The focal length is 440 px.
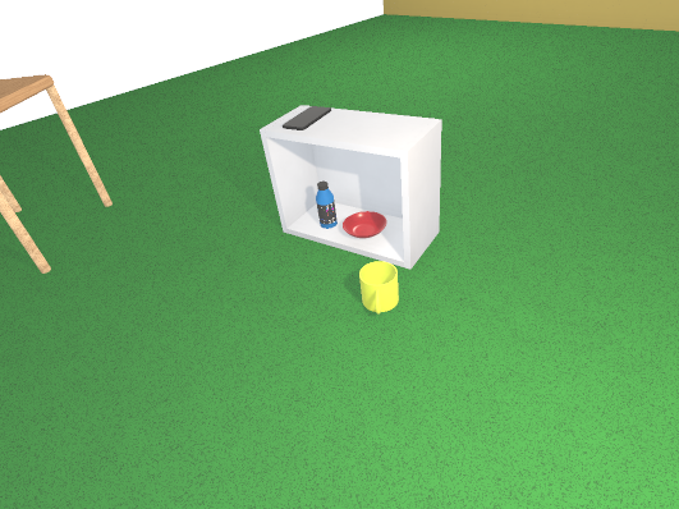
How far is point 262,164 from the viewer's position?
68.39 inches

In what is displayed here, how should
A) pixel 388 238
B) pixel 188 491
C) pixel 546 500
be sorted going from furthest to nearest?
1. pixel 388 238
2. pixel 188 491
3. pixel 546 500

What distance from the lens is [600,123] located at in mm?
1668

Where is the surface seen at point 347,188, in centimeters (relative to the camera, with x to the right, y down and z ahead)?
(2.3, -20.0, 133.6)

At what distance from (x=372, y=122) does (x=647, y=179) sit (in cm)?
87.6

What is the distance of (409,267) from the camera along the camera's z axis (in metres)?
1.123

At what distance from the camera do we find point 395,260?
1136 mm

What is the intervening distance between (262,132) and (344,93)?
4.296 feet

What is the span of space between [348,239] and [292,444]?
0.596 metres

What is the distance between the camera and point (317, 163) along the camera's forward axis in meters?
1.343

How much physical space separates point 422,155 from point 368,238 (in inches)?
11.99

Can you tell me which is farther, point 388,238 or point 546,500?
point 388,238

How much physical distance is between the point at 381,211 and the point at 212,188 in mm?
677

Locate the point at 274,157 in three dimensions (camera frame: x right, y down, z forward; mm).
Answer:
(-176, -261, 1186)

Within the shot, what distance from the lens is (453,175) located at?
148.3cm

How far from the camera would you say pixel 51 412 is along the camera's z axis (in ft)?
2.946

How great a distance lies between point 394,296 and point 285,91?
1.837 metres

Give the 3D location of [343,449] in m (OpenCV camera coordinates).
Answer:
(0.007, 0.337, 0.765)

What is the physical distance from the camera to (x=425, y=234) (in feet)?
3.769

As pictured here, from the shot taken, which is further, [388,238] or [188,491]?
[388,238]

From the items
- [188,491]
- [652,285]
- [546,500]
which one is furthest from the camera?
[652,285]

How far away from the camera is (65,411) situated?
0.896m
